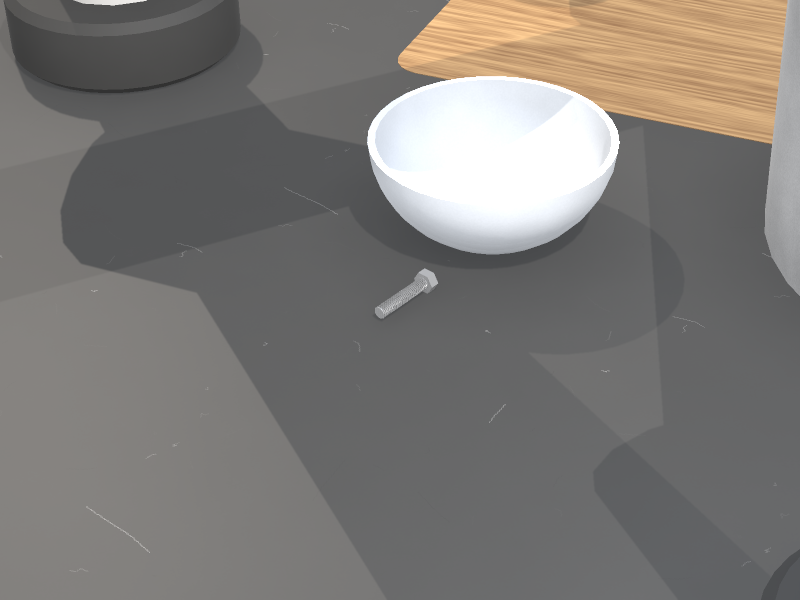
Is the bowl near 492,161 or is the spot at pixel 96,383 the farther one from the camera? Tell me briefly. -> That would be the bowl near 492,161.
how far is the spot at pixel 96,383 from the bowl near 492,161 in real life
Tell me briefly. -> My estimate is 0.196 m.
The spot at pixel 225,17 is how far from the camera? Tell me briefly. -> About 0.750 m.
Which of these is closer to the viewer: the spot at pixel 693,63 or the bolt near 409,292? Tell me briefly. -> That's the bolt near 409,292.
